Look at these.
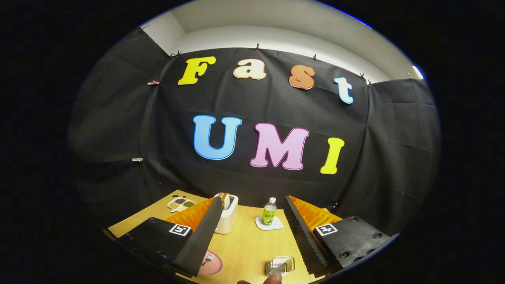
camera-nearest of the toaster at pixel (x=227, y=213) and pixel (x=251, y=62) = toaster at pixel (x=227, y=213)
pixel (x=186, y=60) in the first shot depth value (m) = 0.776
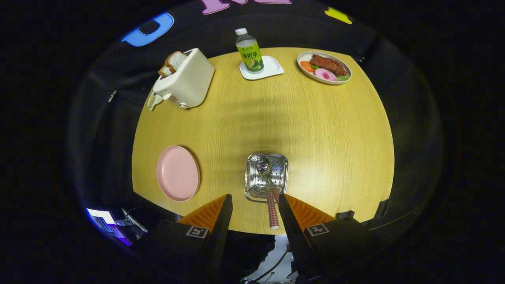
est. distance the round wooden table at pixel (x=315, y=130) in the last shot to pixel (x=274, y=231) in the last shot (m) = 0.334
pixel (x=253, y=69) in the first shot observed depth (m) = 0.785
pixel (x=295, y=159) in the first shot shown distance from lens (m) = 0.831
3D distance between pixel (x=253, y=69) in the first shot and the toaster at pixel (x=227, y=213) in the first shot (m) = 1.022
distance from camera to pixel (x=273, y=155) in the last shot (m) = 0.310
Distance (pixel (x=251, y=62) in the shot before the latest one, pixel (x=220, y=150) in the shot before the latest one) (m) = 0.785
